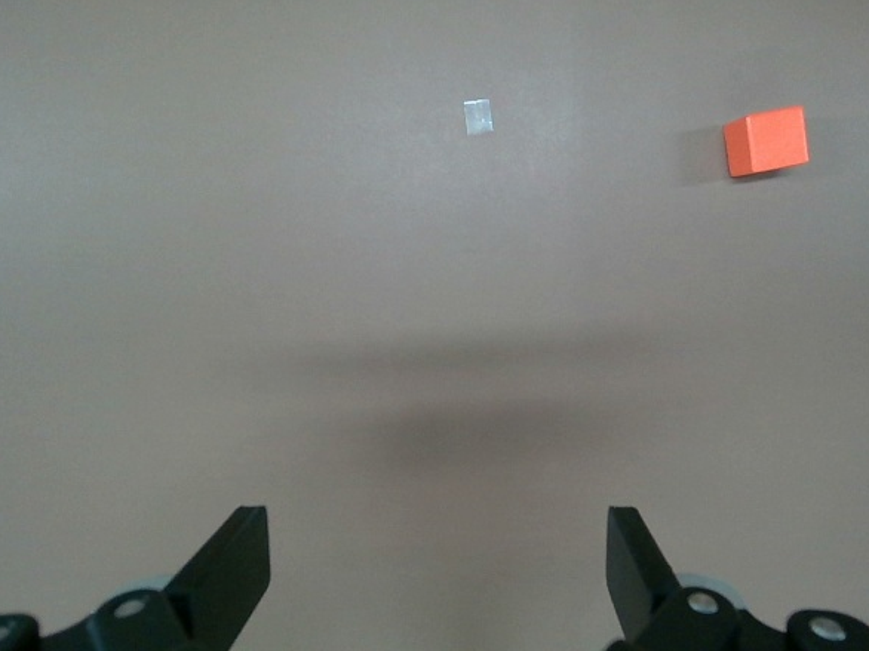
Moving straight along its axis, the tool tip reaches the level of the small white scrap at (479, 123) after 38.6 cm.
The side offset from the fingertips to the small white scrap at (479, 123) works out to 1.3 cm right.
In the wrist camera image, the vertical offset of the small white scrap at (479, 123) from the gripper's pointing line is 19.4 cm up.
